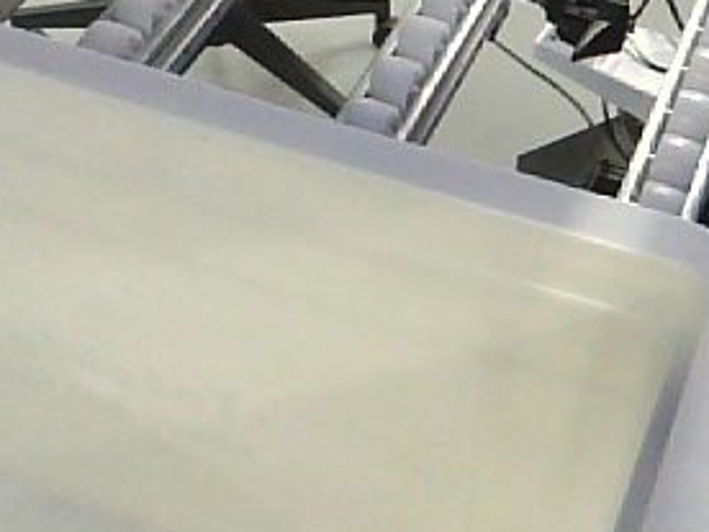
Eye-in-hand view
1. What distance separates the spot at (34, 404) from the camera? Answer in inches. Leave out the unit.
16.7
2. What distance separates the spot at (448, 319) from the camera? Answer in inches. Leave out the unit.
12.4
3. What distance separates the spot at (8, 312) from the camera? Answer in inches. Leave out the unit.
15.5
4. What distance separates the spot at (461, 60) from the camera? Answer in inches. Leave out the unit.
25.7
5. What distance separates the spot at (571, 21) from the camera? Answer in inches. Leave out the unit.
46.9
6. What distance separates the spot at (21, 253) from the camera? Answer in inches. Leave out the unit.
14.5
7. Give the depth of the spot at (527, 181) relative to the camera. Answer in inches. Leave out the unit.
11.5
